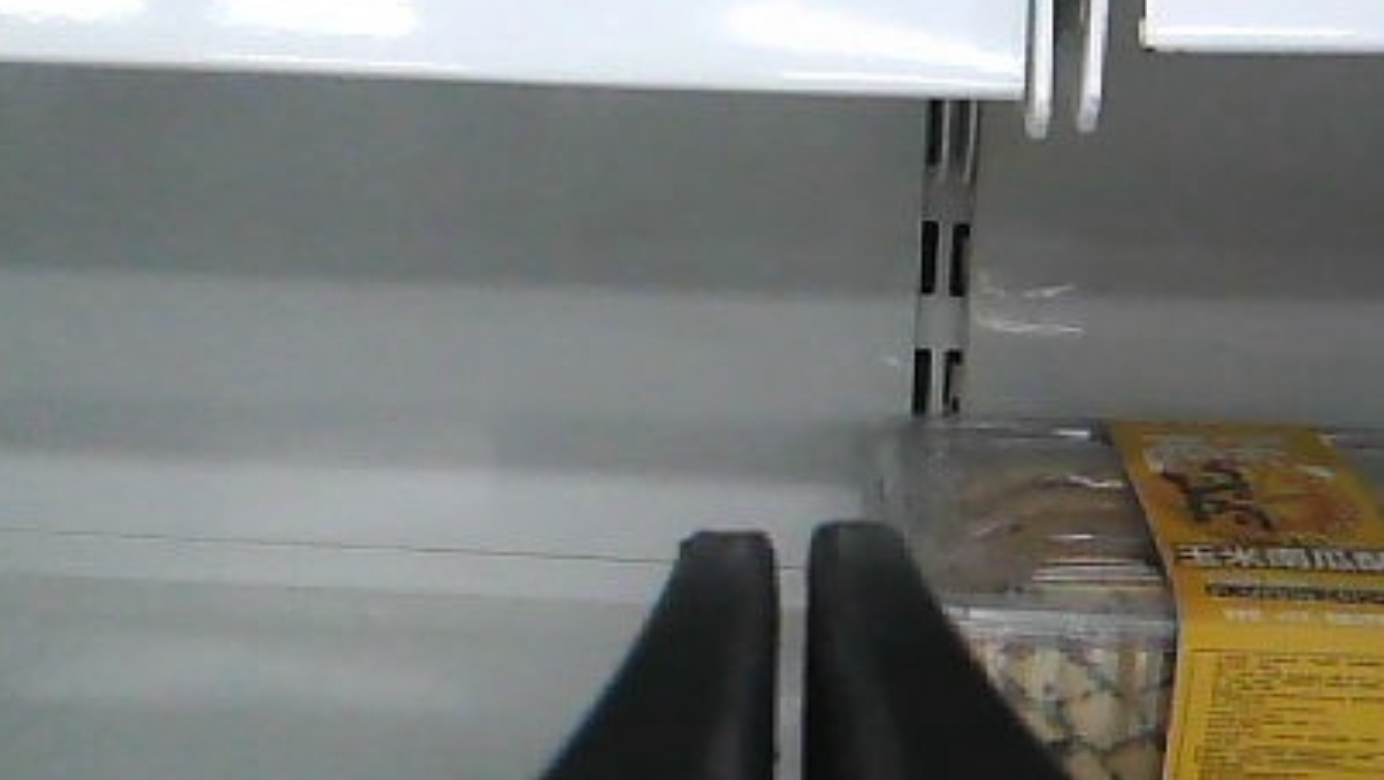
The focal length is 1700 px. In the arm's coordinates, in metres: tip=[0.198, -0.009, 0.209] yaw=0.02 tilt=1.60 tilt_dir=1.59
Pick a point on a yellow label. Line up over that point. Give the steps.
Yellow label: pixel (1309, 654)
Where the gripper would land: (782, 656)
Gap right in the image ≈ 0.155 m
Gap up in the image ≈ 0.306 m
Image right, in the arm's axes = (cos(yaw), sin(yaw)) = (cos(0.02), sin(0.02)) = (1.000, 0.020)
Image up, in the arm's axes = (-sin(yaw), cos(yaw)) = (-0.020, 1.000)
Move = gap right × image right + gap up × image up = 0.155 × (1.000, 0.020) + 0.306 × (-0.020, 1.000) = (0.149, 0.309) m
Goal = tip + move = (0.198, -0.009) + (0.149, 0.309) = (0.347, 0.300) m
Distance to move = √(0.149² + 0.309²) = 0.343 m
Lined up before moving (within 0.02 m)? 0.343 ≥ 0.02, so no
